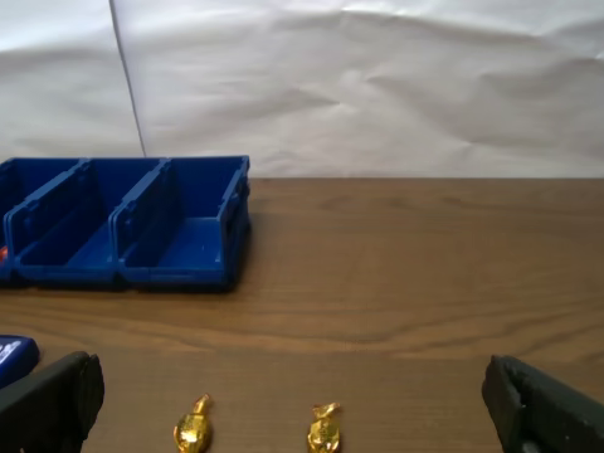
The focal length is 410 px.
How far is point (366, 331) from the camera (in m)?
0.344
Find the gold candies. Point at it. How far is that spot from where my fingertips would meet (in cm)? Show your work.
Where the fingertips would meet: at (298, 357), depth ≈ 9.9 cm
Gold candies: at (193, 425), depth ≈ 26.2 cm
Ahead = object depth − fingertip depth = 26.2 − 9.9 = 16.3 cm
Right of the fingertips ≈ -6.7 cm
Down from the fingertips ≈ 9.4 cm
Straight-line distance = √(ahead² + right² + down²) = √(16.3² + (-6.7)² + 9.4²) = 20.0 cm
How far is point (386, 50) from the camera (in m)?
0.513
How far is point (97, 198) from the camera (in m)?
0.492
